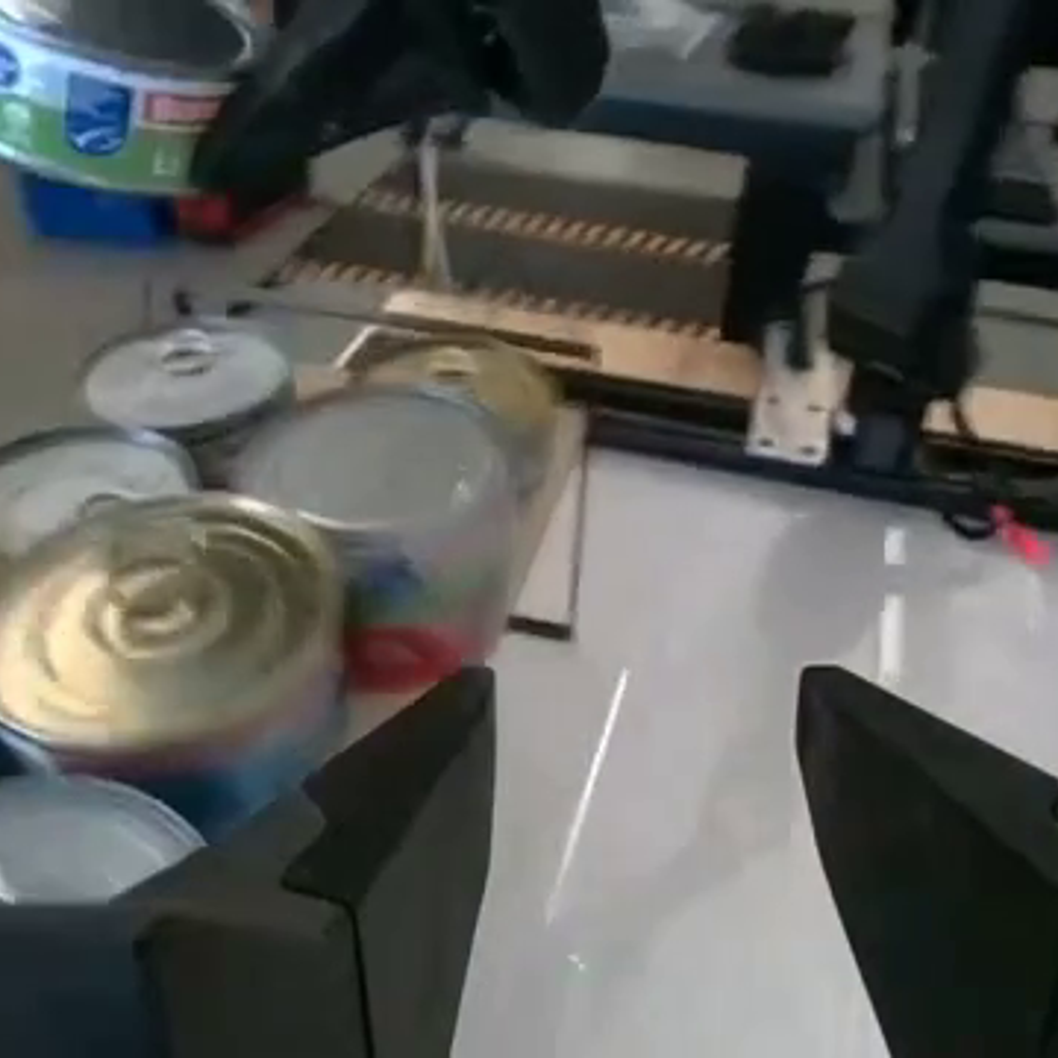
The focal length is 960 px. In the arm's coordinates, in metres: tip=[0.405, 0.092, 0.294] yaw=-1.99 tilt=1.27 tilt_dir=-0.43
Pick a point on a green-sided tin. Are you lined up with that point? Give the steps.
Green-sided tin: pixel (80, 86)
Going straight down, the gripper lands: below the image
Gap right in the image ~ -0.123 m
Gap up in the image ~ 0.161 m
Image right, in the arm's axes = (cos(yaw), sin(yaw)) = (cos(-1.99), sin(-1.99)) = (-0.407, -0.913)
Image up, in the arm's axes = (-sin(yaw), cos(yaw)) = (0.913, -0.407)
Move = gap right * image right + gap up * image up = -0.123 * (-0.407, -0.913) + 0.161 * (0.913, -0.407) = (0.197, 0.047) m
Target = tip + move = (0.405, 0.092) + (0.197, 0.047) = (0.602, 0.139) m
Distance to move = sqrt(0.197**2 + 0.047**2) = 0.203 m
Lined up (within 0.02 m)? 0.203 >= 0.02, so no
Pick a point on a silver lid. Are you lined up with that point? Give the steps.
Silver lid: pixel (42, 839)
Going straight down, the gripper lands: below the image
Gap right in the image ~ -0.109 m
Gap up in the image ~ 0.036 m
Image right, in the arm's axes = (cos(yaw), sin(yaw)) = (cos(-1.99), sin(-1.99)) = (-0.407, -0.913)
Image up, in the arm's axes = (-sin(yaw), cos(yaw)) = (0.913, -0.407)
Move = gap right * image right + gap up * image up = -0.109 * (-0.407, -0.913) + 0.036 * (0.913, -0.407) = (0.077, 0.085) m
Target = tip + move = (0.405, 0.092) + (0.077, 0.085) = (0.482, 0.177) m
Distance to move = sqrt(0.077**2 + 0.085**2) = 0.115 m
Lined up (within 0.02 m)? 0.115 >= 0.02, so no
